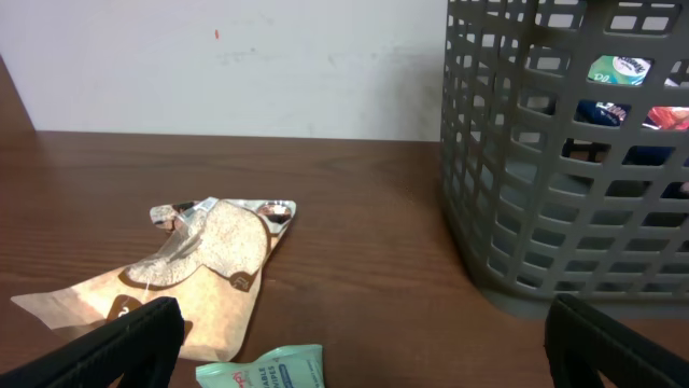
If this photo were placed immediately to the left of another photo, would the cream snack pouch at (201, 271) be closer to the join than to this photo's outer edge?
=> no
Suppose someone pokes the cream snack pouch so it slides right in the picture; does it go away from the centre or toward the centre of the frame?
=> toward the centre
